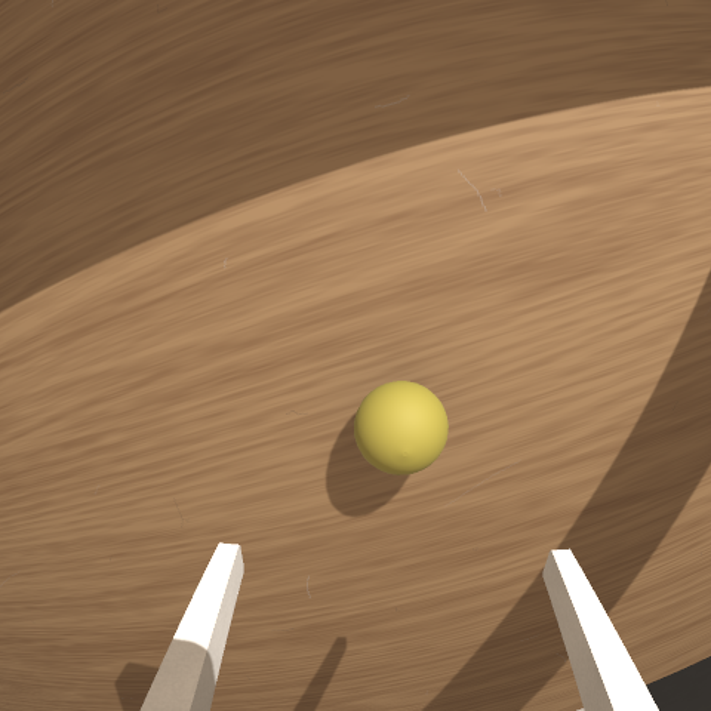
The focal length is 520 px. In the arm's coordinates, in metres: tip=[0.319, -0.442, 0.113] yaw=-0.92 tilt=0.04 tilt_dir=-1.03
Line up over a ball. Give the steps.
Ball: pixel (400, 427)
Spot straight below the gripper: (382, 413)
Error right in the image: about 0.008 m
Error up in the image: about -0.003 m
Image right, in the arm's axes = (cos(yaw), sin(yaw)) = (cos(-0.92), sin(-0.92)) = (0.606, -0.796)
Image up, in the arm's axes = (-sin(yaw), cos(yaw)) = (0.796, 0.606)
Move = error right * image right + error up * image up = 0.008 * (0.606, -0.796) + (-0.003) * (0.796, 0.606) = (0.002, -0.008) m
Target = tip + move = (0.319, -0.442) + (0.002, -0.008) = (0.321, -0.450) m
Distance to move = sqrt(0.002^2 + (-0.008)^2) = 0.008 m
Lined up to begin with (within 0.02 m)? 0.008 < 0.02, so yes
